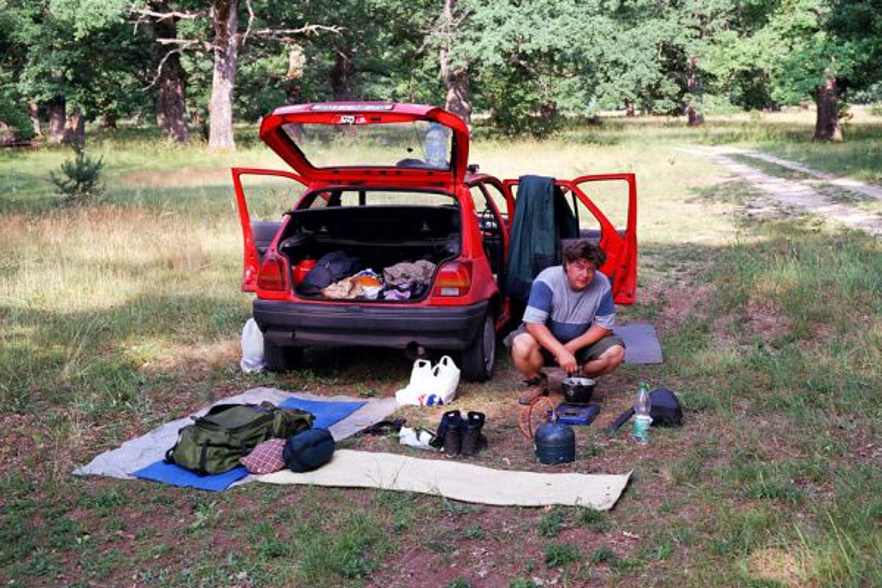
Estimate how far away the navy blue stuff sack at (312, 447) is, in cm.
544.1
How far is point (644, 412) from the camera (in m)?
5.832
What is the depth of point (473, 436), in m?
5.730
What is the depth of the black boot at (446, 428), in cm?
583.6
